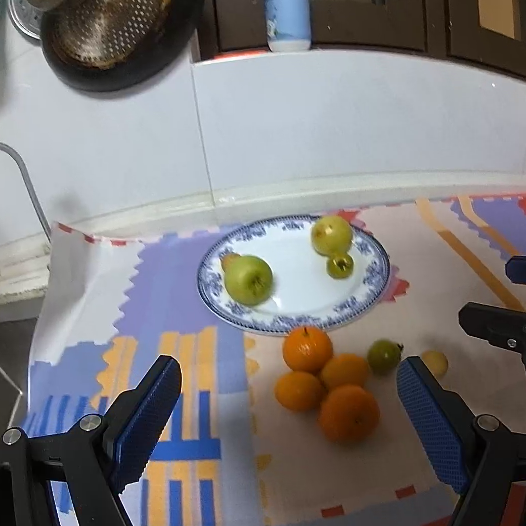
### If the image is rotated 180 degrees, which side of the yellow-green fruit seen at (332,234) does the green apple end up on: right or left? Answer in JSON.
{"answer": "right"}

### Shove the yellow-green fruit seen at (332,234) toward the green apple: does it go left or right in this picture? Answer in JSON.
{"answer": "left"}

### For a time-of-flight sensor at the lens, would the yellow-green fruit seen at (332,234) or the small green fruit seen at (384,356) return its echo earlier? Answer the small green fruit seen at (384,356) or the yellow-green fruit seen at (332,234). Answer in JSON.
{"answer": "the small green fruit"}

